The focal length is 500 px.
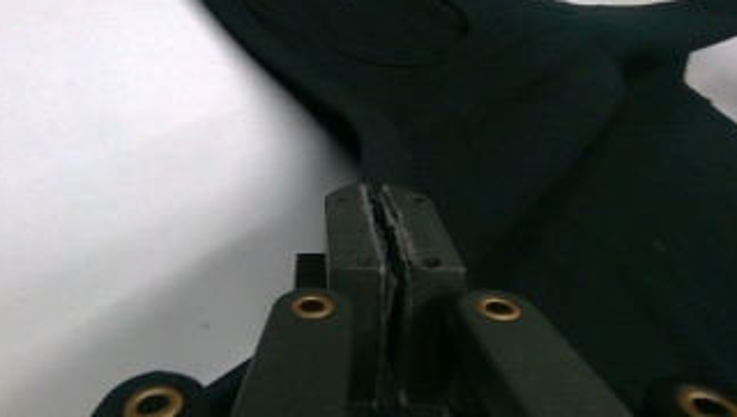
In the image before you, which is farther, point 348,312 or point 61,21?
point 61,21

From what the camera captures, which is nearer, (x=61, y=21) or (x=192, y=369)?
(x=192, y=369)

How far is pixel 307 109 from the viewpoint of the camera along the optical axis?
9.18 inches

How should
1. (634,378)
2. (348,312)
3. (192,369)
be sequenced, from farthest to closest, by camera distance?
(634,378)
(192,369)
(348,312)

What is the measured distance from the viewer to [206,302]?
16.3 cm

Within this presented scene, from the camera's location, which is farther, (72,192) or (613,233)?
(613,233)

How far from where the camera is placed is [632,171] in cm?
29.4

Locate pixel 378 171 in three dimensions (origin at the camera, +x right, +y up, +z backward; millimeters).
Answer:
(4, 15, -197)

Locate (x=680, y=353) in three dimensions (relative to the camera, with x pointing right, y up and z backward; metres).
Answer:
(0.133, -0.062, -0.226)

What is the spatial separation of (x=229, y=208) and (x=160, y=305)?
0.05 m

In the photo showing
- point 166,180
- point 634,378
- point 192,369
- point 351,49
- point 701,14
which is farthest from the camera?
point 701,14

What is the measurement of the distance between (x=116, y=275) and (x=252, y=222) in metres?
0.05

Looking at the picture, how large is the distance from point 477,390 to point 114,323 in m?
0.12

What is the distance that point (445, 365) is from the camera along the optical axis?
80 millimetres

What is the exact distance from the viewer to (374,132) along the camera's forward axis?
0.718 ft

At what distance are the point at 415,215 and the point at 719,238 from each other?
0.845 ft

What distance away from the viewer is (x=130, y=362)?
144 mm

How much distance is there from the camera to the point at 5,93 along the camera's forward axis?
18.1 centimetres

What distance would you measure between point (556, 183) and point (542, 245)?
0.04 metres

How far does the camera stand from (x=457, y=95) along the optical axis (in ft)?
0.88

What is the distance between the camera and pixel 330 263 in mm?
81

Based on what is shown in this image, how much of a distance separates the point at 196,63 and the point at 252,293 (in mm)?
119

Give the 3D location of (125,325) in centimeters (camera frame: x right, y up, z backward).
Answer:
(-7.5, -3.6, -15.0)
